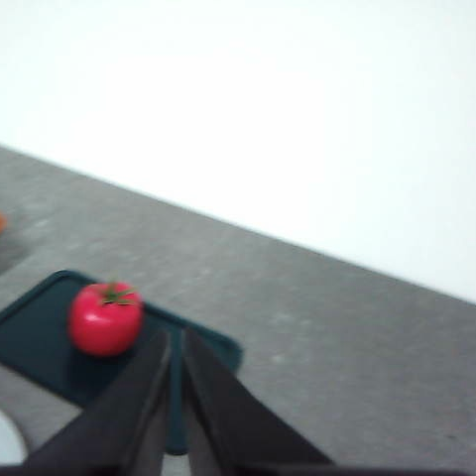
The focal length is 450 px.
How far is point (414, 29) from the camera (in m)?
0.547
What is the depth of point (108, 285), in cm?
48.2
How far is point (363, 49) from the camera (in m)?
0.580
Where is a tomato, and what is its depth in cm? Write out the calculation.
Pixel: (107, 309)
Opposite edges: (68, 319), (141, 319)
Apparent size = 141 − 68 = 73 px
Actual size ≈ 7.4 cm
Depth = focal length × actual size ÷ apparent size = 450 × 7.4 ÷ 73 = 45.6 cm
